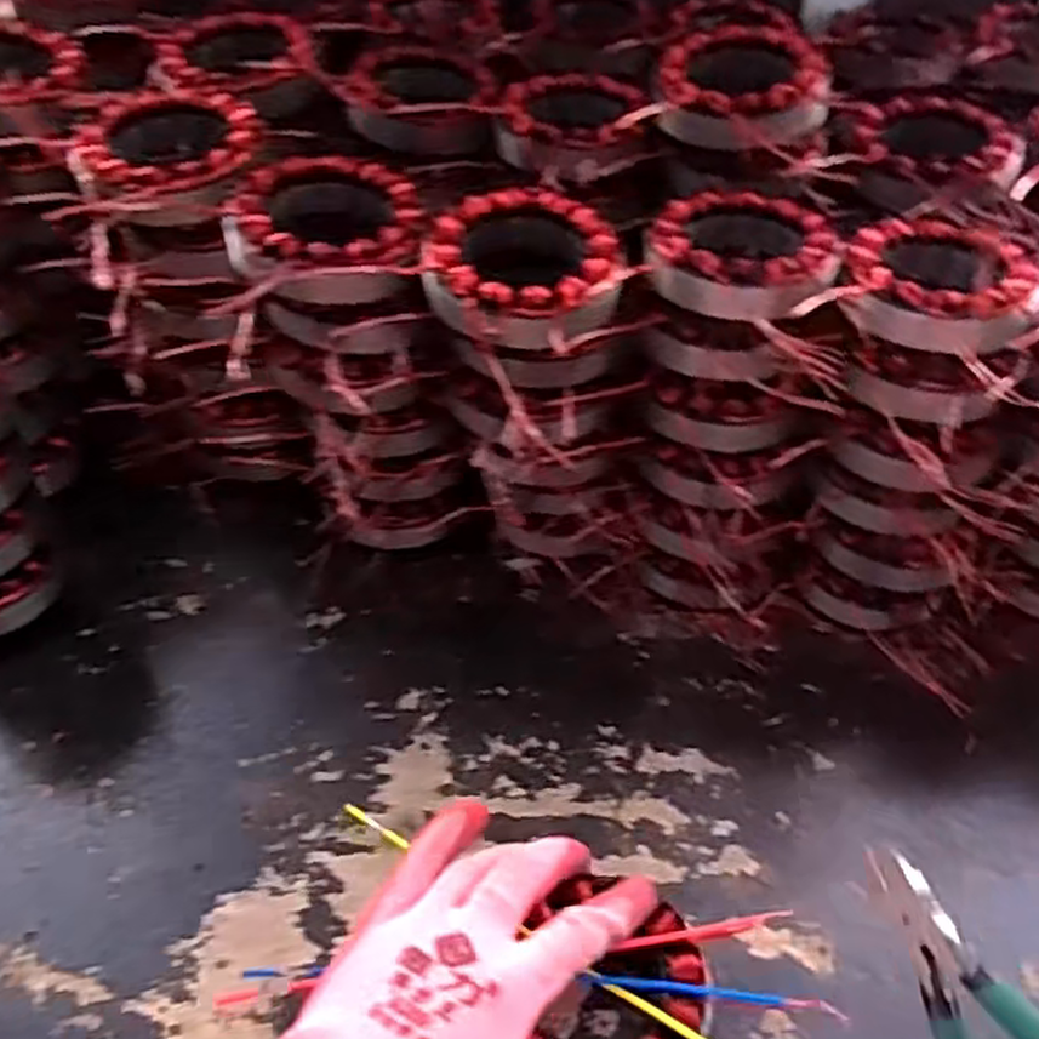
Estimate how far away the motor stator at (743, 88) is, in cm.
48.4
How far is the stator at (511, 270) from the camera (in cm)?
42.3
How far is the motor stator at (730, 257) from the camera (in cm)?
43.6
